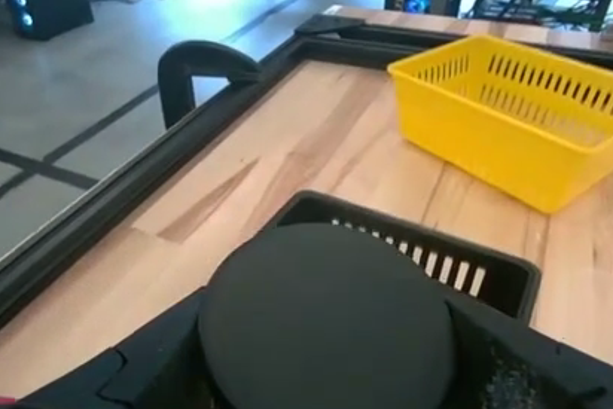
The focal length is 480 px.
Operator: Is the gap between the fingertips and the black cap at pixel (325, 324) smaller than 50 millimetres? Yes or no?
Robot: Yes.
